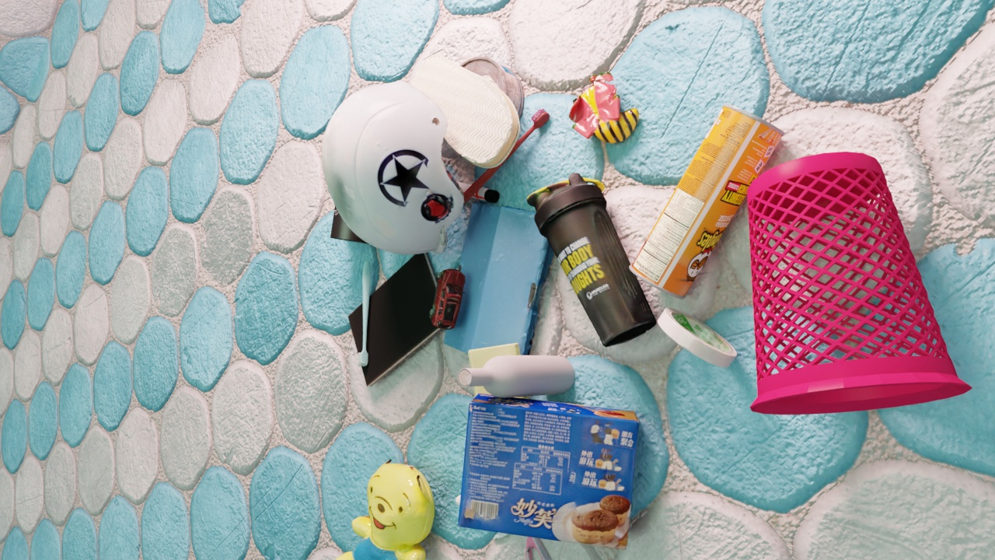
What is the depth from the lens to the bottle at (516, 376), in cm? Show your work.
Edges: (458, 379), (575, 373)
Physical size across the view ≈ 14.7 cm
Size in pixels = √((575 - 458)² + (379 - 373)²) = 117 px
Focal length ≈ 710 px
Distance from the camera = focal length × physical size / size in pixels = 710 × 14.7 / 117 = 89.2 cm
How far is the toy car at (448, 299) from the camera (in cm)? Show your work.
Edges: (453, 268), (442, 329)
Physical size across the view ≈ 9.1 cm
Size in pixels = √((453 - 442)² + (329 - 268)²) = 62 px
Distance from the camera = focal length × physical size / size in pixels = 710 × 9.1 / 62 = 104.2 cm
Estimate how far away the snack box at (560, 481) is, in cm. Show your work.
Edges: (463, 463), (633, 481)
Physical size across the view ≈ 20.9 cm
Size in pixels = √((633 - 463)² + (481 - 463)²) = 171 px
Distance from the camera = focal length × physical size / size in pixels = 710 × 20.9 / 171 = 86.8 cm
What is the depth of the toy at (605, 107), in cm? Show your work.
Edges: (590, 78), (631, 134)
Physical size across the view ≈ 9.1 cm
Size in pixels = √((631 - 590)² + (134 - 78)²) = 69 px
Distance from the camera = focal length × physical size / size in pixels = 710 × 9.1 / 69 = 93.6 cm
